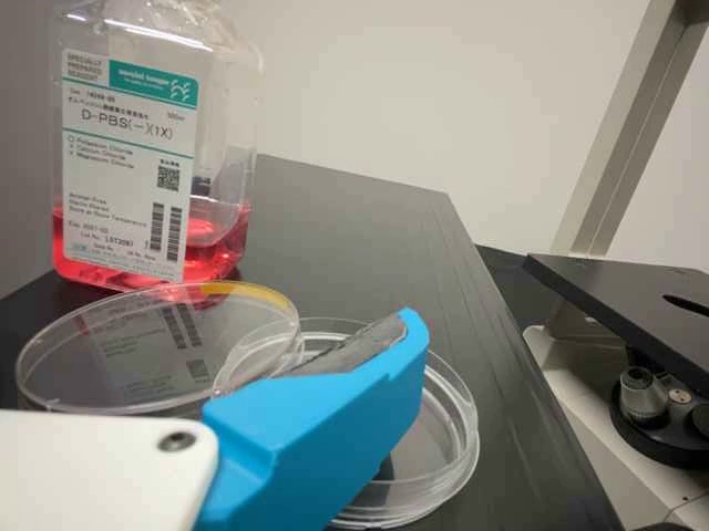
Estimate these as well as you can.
Question: Pick the nearer of the point at x=542, y=144 and the point at x=311, y=239.
Answer: point at x=311, y=239

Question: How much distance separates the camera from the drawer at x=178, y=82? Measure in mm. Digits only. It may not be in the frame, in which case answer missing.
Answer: missing

Question: Are the camera and the point at x=384, y=18 separated by more than 300mm? (Y/N)
Answer: Y.

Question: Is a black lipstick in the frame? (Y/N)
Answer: N.

Question: Between the petri dish at x=443, y=426 and the point at x=143, y=123, how far is it? Measure in mm. Digits only. It may not be in the frame, in which case answer missing.
Answer: 156

